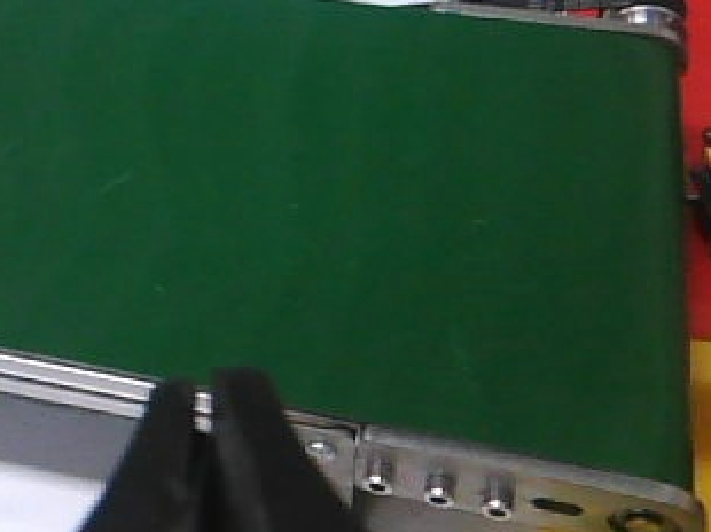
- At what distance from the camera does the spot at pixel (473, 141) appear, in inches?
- About 13 in
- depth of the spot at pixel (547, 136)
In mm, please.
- About 337 mm
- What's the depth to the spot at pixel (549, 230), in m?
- About 0.32 m
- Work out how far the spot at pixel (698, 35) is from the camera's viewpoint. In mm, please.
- About 462 mm
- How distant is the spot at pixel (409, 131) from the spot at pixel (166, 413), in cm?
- About 24 cm
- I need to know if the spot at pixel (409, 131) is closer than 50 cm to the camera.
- Yes
